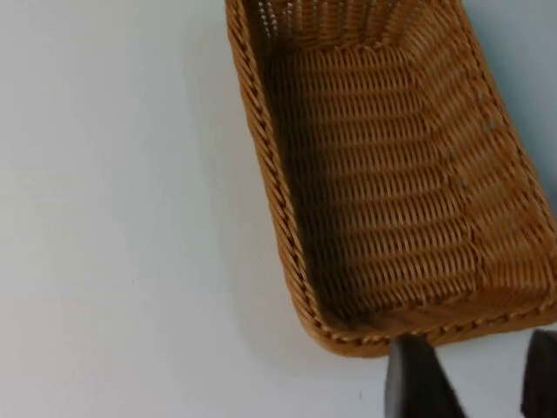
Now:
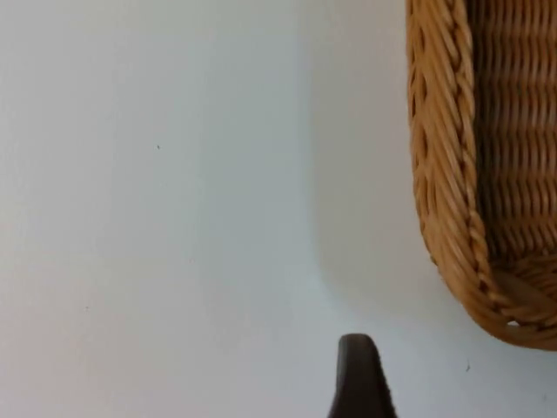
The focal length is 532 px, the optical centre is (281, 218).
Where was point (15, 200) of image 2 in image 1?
[55, 328]
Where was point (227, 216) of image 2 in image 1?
[182, 317]
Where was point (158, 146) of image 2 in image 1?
[136, 282]
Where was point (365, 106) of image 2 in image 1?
[261, 236]
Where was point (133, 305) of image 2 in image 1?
[129, 381]
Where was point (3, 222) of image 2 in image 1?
[49, 342]
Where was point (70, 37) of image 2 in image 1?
[80, 231]
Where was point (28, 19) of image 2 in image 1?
[56, 225]
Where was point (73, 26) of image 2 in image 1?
[81, 224]
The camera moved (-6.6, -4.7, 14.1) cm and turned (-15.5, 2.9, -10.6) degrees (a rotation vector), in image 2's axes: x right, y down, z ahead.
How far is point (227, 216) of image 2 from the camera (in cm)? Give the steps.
In image 1: (182, 317)
Lens distortion: small
With the camera's turn undone = (182, 317) rotated by (15.5, -2.9, 10.6) degrees = (152, 150)
Disparity in x = 152 - 227 = -75 px
Pixels from centre = 152 - 281 = -129 px
Depth = (focal length * move right - pixels from centre * move ahead) / disparity = (532 * (-6.6) - (-129) * 14.1) / (-75) = (-3511.2 - (-1818.9)) / (-75) = -1692.3 / (-75) = 22.6 cm
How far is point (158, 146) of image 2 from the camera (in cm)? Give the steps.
In image 1: (136, 282)
Lens distortion: small
With the camera's turn undone = (136, 282) rotated by (15.5, -2.9, 10.6) degrees = (109, 107)
Disparity in x = 109 - 158 = -49 px
Pixels from centre = 109 - 281 = -172 px
Depth = (focal length * move right - pixels from centre * move ahead) / disparity = (532 * (-6.6) - (-172) * 14.1) / (-49) = (-3511.2 - (-2425.2)) / (-49) = -1086 / (-49) = 22.2 cm
